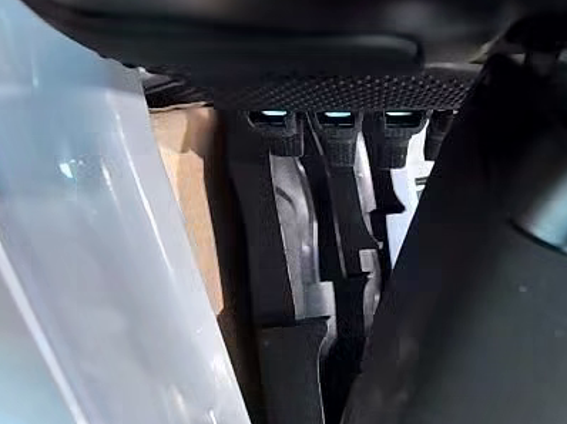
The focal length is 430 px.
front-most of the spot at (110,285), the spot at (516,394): the spot at (516,394)
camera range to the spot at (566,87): 0.05 m
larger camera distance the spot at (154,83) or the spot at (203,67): the spot at (154,83)
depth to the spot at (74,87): 0.15 m
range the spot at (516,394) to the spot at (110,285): 0.13 m
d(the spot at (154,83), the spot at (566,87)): 0.18 m
